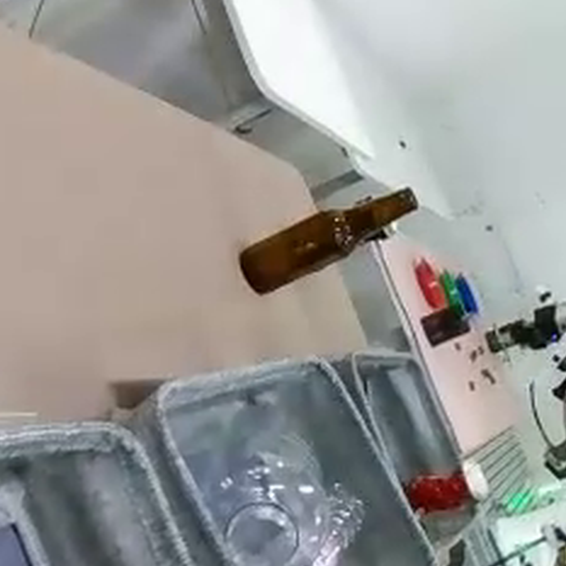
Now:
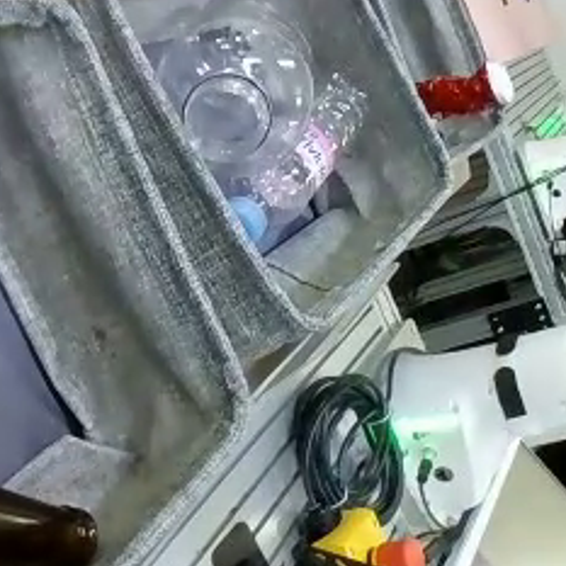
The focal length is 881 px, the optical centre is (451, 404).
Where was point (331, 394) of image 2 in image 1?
out of view
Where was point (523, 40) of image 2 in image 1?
[490, 423]
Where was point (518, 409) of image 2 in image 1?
out of view
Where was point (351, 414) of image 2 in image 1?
out of view
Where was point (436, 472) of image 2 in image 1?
out of view
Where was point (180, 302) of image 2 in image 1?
out of view
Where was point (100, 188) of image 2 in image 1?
out of view
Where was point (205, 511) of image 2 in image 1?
out of view
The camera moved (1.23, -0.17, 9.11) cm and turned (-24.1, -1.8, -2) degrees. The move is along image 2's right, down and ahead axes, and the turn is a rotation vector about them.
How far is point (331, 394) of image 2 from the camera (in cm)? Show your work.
In image 1: out of view, so can't triangulate
Estimated depth ~ 86.2 cm
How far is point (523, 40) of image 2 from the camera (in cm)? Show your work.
In image 1: (490, 423)
Lens distortion: too large to triangulate
Estimated depth ~ 213.6 cm
